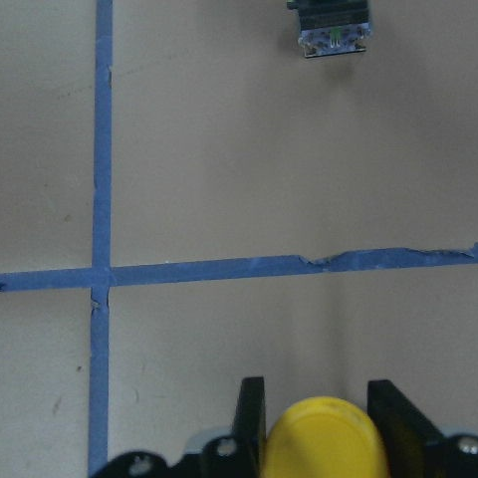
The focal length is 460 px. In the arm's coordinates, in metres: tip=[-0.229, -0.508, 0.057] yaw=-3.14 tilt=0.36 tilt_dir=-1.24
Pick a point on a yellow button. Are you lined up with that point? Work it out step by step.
Yellow button: pixel (324, 437)
Where the gripper would land: (318, 405)
Offset right in the image ≈ 0.003 m
Offset up in the image ≈ -0.006 m
Image right, in the arm's axes = (cos(yaw), sin(yaw)) = (cos(-3.14), sin(-3.14)) = (-1.000, -0.002)
Image up, in the arm's axes = (-sin(yaw), cos(yaw)) = (0.002, -1.000)
Move = offset right × image right + offset up × image up = 0.003 × (-1.000, -0.002) + (-0.006) × (0.002, -1.000) = (-0.003, 0.006) m
Target = tip + move = (-0.229, -0.508) + (-0.003, 0.006) = (-0.232, -0.502) m
Length of the move = √((-0.003)² + 0.006²) = 0.007 m
Lined up (within 0.02 m)? 0.007 < 0.02, so yes
